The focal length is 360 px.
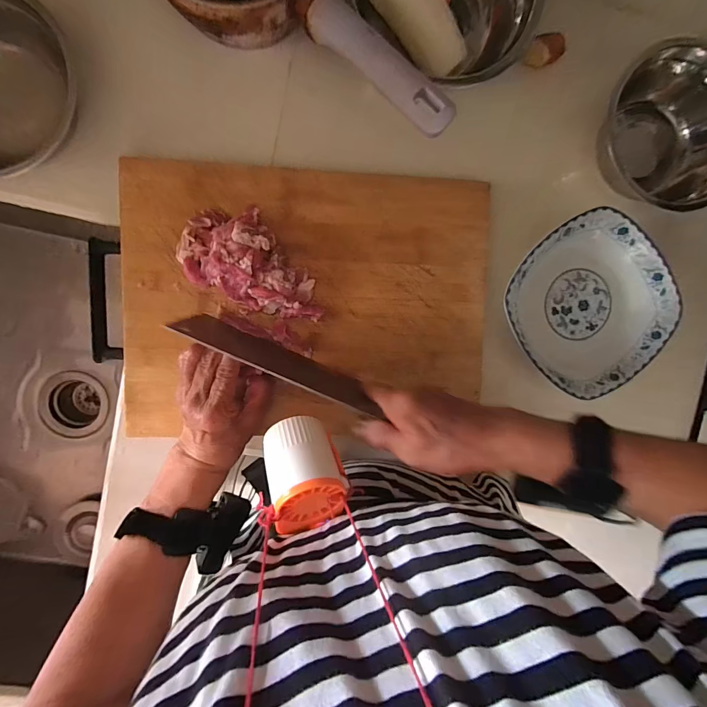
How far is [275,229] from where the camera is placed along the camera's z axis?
14.63 inches

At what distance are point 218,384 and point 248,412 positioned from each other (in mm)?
41

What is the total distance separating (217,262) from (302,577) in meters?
0.272

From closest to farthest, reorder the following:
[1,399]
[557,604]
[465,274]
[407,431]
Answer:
1. [557,604]
2. [407,431]
3. [465,274]
4. [1,399]

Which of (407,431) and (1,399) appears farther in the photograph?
(1,399)

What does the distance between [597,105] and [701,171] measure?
0.138 m

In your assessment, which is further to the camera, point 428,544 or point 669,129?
point 669,129

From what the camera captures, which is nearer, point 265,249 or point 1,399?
point 265,249

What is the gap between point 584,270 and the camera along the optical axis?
429 millimetres

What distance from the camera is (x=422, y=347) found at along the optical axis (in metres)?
0.398

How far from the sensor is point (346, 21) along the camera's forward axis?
12.36 inches

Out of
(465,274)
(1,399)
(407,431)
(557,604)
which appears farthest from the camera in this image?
(1,399)

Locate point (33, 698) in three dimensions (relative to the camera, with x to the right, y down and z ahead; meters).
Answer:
(-0.206, 0.223, 0.234)

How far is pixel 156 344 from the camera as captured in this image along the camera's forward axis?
0.367 m

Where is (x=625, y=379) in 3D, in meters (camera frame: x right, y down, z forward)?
(0.311, 0.030, 0.416)

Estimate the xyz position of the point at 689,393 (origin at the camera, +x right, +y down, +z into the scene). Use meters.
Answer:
(0.434, 0.051, 0.469)

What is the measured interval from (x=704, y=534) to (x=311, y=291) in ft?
1.106

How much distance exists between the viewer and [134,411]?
1.217 feet

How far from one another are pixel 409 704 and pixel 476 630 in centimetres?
4.1

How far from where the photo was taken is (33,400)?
59.3 centimetres

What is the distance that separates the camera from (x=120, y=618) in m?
0.261

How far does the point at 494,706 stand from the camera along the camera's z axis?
0.137 metres

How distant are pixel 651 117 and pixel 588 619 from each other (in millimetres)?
548
